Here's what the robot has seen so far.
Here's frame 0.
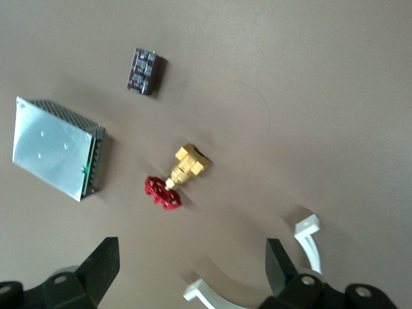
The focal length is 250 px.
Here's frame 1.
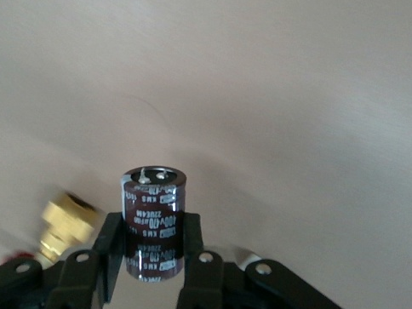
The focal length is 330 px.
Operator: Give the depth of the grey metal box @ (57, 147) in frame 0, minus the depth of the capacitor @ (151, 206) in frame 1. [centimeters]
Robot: 18.3 cm
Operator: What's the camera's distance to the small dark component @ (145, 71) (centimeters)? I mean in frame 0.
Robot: 27.3 cm
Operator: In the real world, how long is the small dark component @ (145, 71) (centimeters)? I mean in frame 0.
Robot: 4.6 cm
